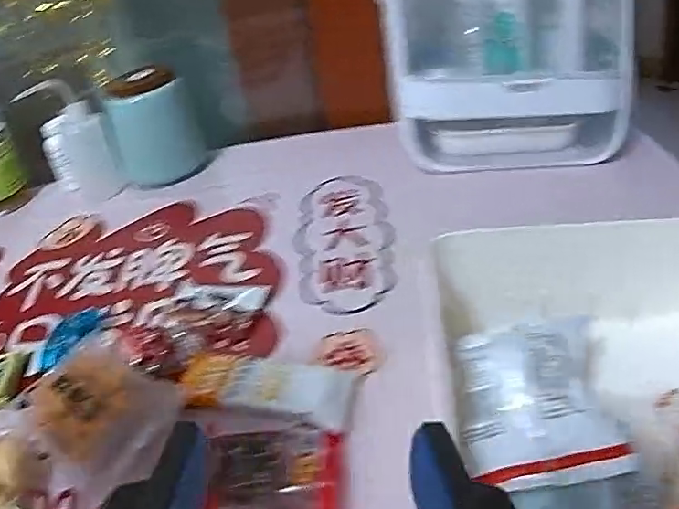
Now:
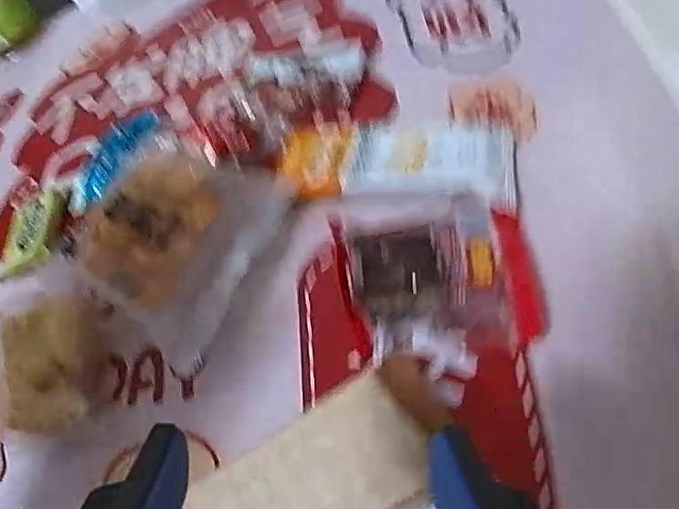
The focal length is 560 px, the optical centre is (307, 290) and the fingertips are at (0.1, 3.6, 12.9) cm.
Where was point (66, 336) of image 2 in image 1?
[9, 467]
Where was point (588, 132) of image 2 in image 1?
[419, 370]
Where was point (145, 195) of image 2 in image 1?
[83, 380]
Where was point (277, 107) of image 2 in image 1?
[191, 327]
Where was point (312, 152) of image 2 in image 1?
[205, 373]
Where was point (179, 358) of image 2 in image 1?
[89, 500]
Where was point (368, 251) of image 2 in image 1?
[230, 451]
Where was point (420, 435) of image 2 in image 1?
out of view
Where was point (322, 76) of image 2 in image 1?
[230, 306]
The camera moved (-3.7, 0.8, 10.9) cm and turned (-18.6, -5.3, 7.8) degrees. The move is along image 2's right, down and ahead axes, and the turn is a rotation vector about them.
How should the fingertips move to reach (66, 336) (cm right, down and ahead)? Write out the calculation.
Same point in image 1: (9, 467)
Lens distortion: too large to triangulate
Depth by eye ≈ 26.7 cm
Right of the camera ≈ -12.3 cm
Down from the camera ≈ 2.4 cm
Offset = (right, down, depth) − fingertips = (-12.3, 2.4, 26.7) − (0.1, 3.6, 12.9) = (-12.4, -1.2, 13.8) cm
Would closing now pinch that exact spot? no
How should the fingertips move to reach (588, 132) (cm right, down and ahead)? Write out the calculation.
Same point in image 1: (419, 370)
Lens distortion: too large to triangulate
Depth by eye ≈ 26.0 cm
Right of the camera ≈ 14.8 cm
Down from the camera ≈ -8.3 cm
Offset = (right, down, depth) − fingertips = (14.8, -8.3, 26.0) − (0.1, 3.6, 12.9) = (14.7, -11.9, 13.1) cm
Would closing now pinch that exact spot? no
